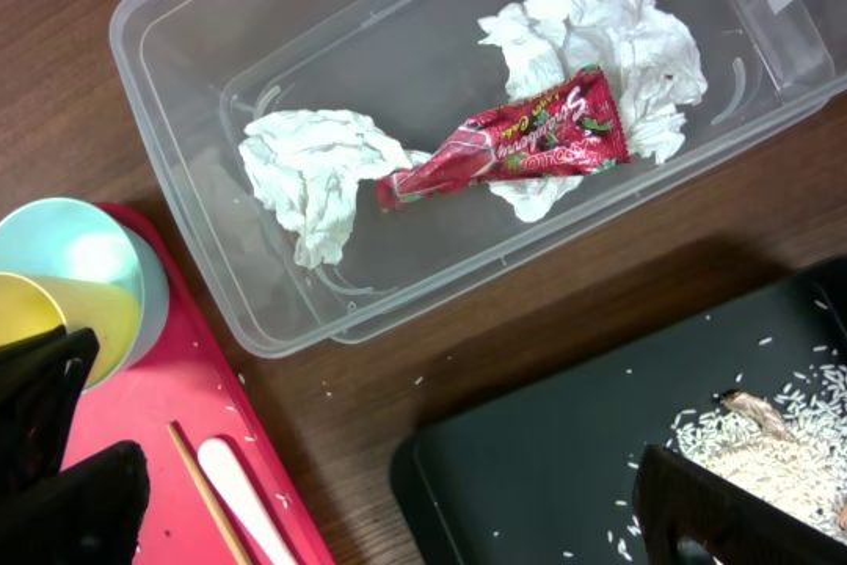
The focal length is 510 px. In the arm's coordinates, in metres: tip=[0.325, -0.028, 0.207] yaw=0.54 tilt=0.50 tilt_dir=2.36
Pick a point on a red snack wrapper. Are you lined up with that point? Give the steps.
Red snack wrapper: at (549, 135)
Where the gripper would land: (440, 358)
Offset right in the picture ≈ 0.060 m
Offset up in the picture ≈ 0.123 m
Picture right, in the arm's axes = (cos(yaw), sin(yaw)) = (cos(0.54), sin(0.54)) = (0.858, 0.514)
Picture up, in the arm's axes = (-sin(yaw), cos(yaw)) = (-0.514, 0.858)
Move = offset right * picture right + offset up * picture up = 0.060 * (0.858, 0.514) + 0.123 * (-0.514, 0.858) = (-0.012, 0.136) m
Goal = tip + move = (0.325, -0.028) + (-0.012, 0.136) = (0.313, 0.108) m
Length of the move = sqrt((-0.012)^2 + 0.136^2) = 0.137 m
Lined up (within 0.02 m)? 0.137 >= 0.02, so no
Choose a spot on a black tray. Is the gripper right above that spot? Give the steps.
Black tray: at (512, 476)
Where the gripper would land: (440, 358)
Offset right in the picture ≈ 0.042 m
Offset up in the picture ≈ -0.068 m
Picture right, in the arm's axes = (cos(yaw), sin(yaw)) = (cos(0.54), sin(0.54)) = (0.858, 0.514)
Picture up, in the arm's axes = (-sin(yaw), cos(yaw)) = (-0.514, 0.858)
Move = offset right * picture right + offset up * picture up = 0.042 * (0.858, 0.514) + (-0.068) * (-0.514, 0.858) = (0.071, -0.037) m
Goal = tip + move = (0.325, -0.028) + (0.071, -0.037) = (0.396, -0.065) m
Length of the move = sqrt(0.071^2 + (-0.037)^2) = 0.080 m
Lined up (within 0.02 m)? 0.080 >= 0.02, so no
